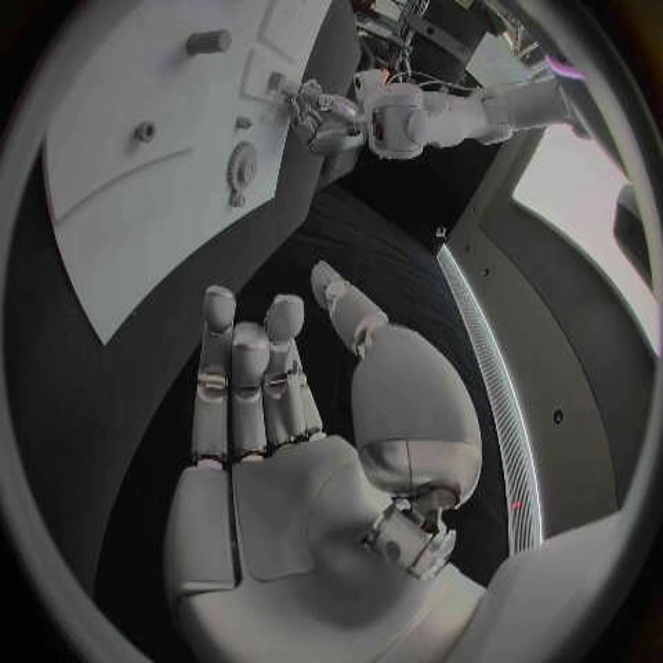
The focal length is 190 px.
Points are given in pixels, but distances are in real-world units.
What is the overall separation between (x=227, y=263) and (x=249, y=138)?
0.618ft

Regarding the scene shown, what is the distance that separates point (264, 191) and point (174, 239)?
214mm

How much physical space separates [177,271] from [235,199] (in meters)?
0.114

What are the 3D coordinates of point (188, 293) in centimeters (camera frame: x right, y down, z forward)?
(-21.2, -4.6, 24.1)

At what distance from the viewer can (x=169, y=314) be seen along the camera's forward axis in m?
0.210

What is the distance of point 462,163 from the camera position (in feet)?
6.674

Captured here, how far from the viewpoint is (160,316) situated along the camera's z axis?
19.4 cm

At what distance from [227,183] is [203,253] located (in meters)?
0.094

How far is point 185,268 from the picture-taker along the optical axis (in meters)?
0.217

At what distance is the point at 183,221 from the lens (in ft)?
0.533

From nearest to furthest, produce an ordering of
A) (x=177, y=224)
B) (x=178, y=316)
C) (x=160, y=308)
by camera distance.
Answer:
(x=177, y=224), (x=160, y=308), (x=178, y=316)

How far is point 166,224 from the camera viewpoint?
14.1 centimetres

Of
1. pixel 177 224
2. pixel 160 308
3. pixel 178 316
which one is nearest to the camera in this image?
pixel 177 224

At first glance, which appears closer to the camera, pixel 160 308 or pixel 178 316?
pixel 160 308

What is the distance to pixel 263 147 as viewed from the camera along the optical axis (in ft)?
0.792

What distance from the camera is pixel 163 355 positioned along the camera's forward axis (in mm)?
218

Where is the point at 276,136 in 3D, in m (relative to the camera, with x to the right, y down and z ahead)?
(-0.089, -0.282, 0.262)

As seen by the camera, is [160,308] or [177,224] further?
[160,308]

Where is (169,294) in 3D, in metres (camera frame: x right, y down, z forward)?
(-0.213, -0.039, 0.200)

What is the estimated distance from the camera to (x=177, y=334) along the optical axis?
0.791ft

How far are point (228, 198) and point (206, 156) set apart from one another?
0.245 feet
